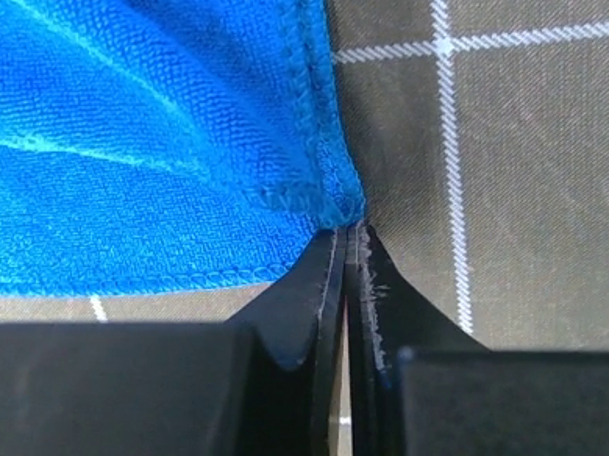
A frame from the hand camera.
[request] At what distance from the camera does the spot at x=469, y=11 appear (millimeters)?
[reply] 119 millimeters
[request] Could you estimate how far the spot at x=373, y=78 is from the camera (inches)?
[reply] 5.2 inches
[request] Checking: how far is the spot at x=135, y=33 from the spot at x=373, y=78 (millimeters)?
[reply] 50 millimeters
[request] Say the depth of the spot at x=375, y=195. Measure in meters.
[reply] 0.146 meters
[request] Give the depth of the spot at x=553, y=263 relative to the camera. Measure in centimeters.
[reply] 14.4 centimeters
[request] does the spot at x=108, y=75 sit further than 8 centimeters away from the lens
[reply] yes
